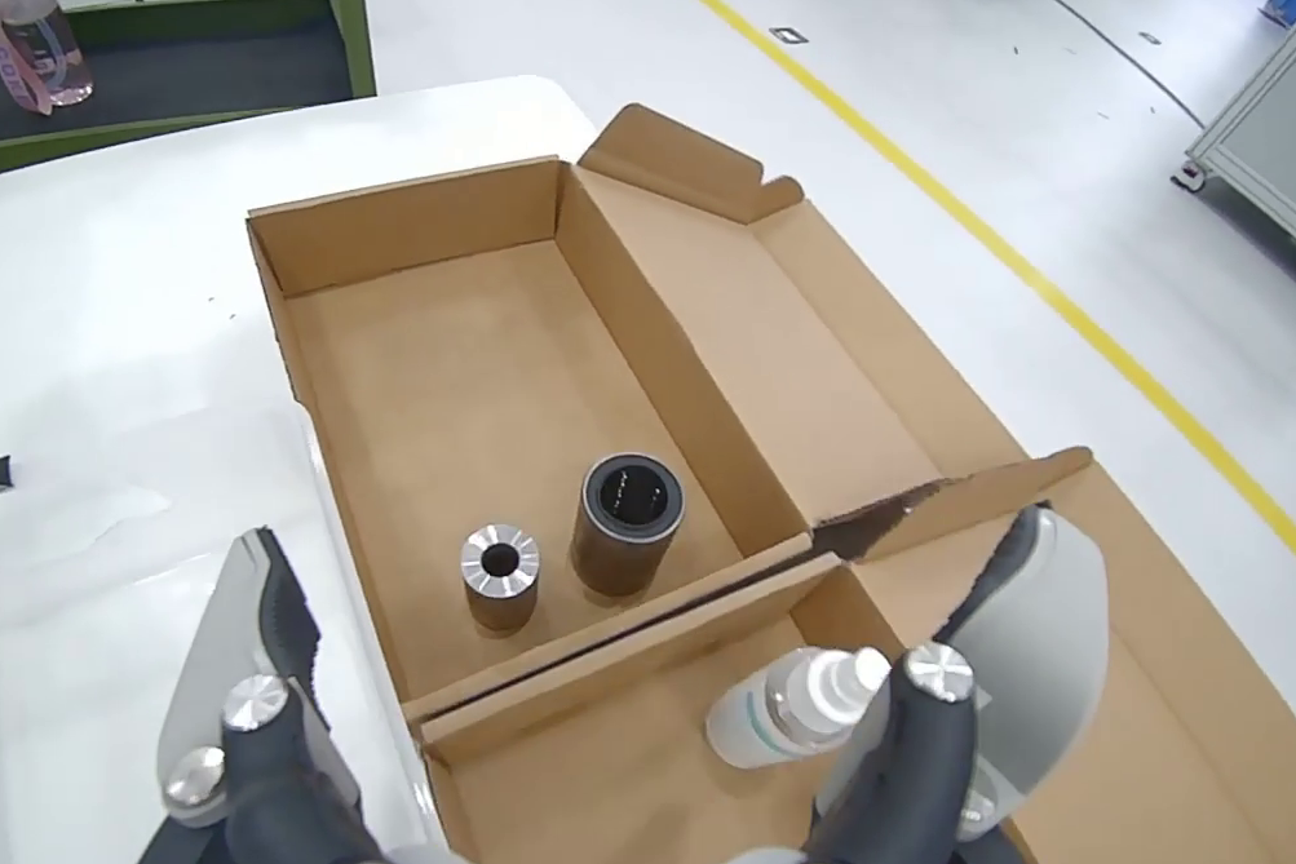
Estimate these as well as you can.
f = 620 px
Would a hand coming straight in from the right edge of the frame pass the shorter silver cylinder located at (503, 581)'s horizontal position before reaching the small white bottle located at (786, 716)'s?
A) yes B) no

B)

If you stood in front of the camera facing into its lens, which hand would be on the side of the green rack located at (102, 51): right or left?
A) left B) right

B)

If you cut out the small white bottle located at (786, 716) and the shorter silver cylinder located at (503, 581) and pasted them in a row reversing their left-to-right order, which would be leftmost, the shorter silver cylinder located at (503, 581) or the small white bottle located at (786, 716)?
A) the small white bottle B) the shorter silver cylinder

A)

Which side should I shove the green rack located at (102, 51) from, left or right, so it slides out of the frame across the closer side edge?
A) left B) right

B)

